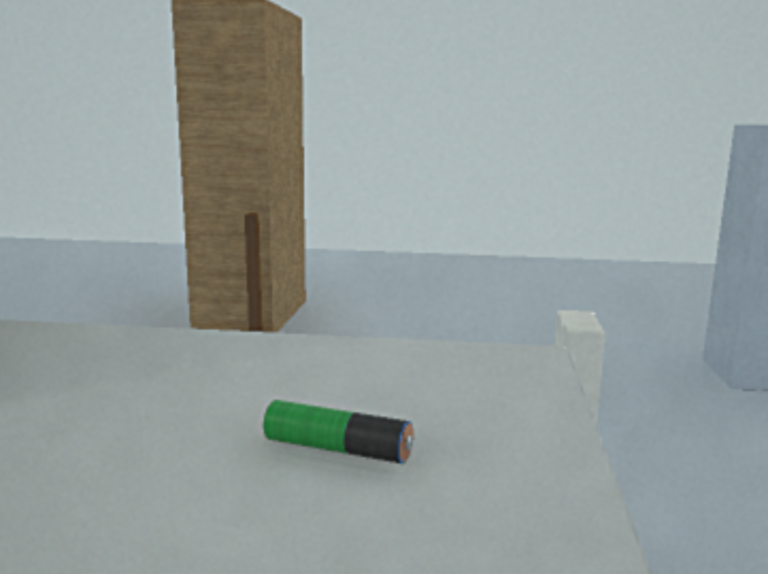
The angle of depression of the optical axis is 13 deg.
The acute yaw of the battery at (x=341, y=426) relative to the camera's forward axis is 69 deg.
